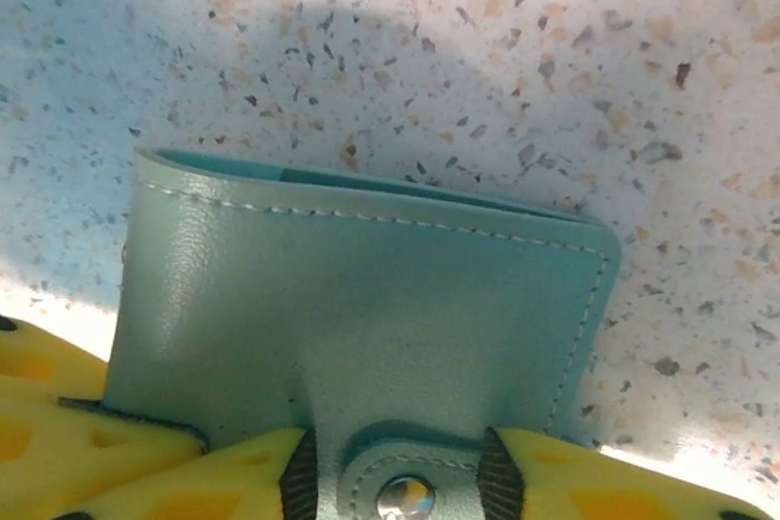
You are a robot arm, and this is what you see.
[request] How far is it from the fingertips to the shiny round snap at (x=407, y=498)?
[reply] roughly 0.3 in
